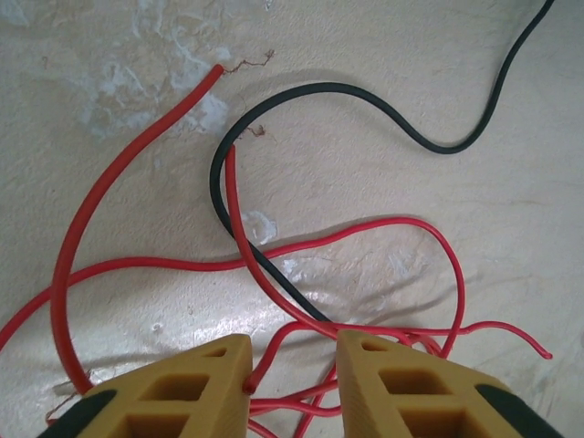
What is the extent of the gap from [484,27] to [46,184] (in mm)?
184

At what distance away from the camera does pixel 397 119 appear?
14.3 centimetres

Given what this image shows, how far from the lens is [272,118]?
4.81 inches

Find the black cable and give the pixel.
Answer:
(365,97)

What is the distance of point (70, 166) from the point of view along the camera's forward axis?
0.324ft

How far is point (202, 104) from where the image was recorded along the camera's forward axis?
0.111 metres

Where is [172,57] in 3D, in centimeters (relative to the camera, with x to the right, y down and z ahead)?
(-3.5, -4.7, 10.5)

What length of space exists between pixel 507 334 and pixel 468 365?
0.113 feet

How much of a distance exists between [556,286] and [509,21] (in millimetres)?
162

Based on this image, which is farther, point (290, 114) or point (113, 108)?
point (290, 114)

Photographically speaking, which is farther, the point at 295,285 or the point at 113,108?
the point at 295,285

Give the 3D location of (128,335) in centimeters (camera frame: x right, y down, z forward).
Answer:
(-5.1, 3.8, 11.3)

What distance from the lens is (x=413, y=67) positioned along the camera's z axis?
0.145 meters

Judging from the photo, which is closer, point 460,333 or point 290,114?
point 290,114

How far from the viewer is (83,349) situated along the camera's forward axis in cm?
10.8

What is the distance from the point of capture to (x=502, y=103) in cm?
17.2

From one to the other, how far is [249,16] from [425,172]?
0.097 metres

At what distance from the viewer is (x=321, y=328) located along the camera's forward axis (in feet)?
0.441
